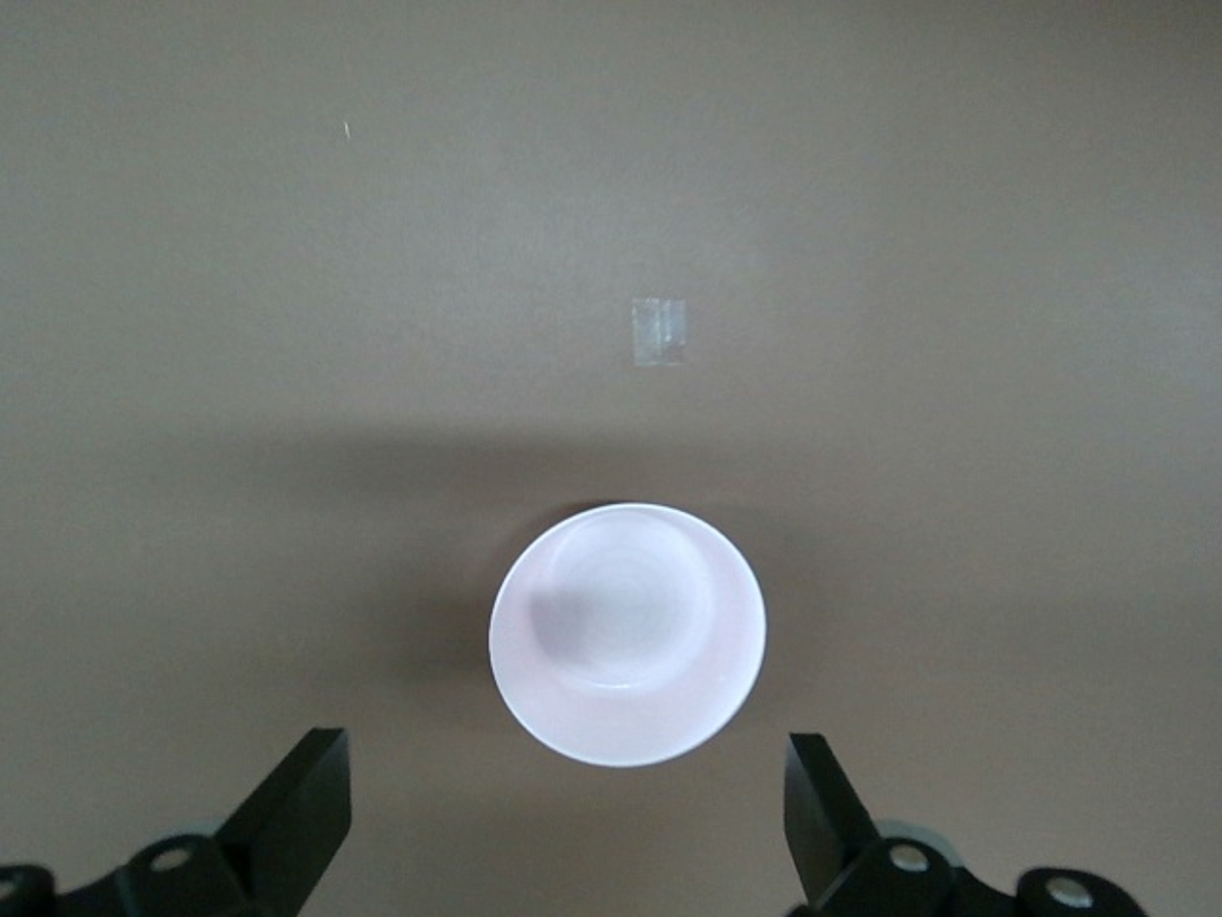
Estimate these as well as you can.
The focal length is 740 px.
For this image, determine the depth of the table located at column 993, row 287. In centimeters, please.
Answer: 35.8 centimeters
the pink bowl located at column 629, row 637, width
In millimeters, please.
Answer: 123 millimeters
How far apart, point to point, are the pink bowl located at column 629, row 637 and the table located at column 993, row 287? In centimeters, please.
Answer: 24.7 centimeters
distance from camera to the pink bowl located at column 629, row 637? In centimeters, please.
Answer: 36.6 centimeters
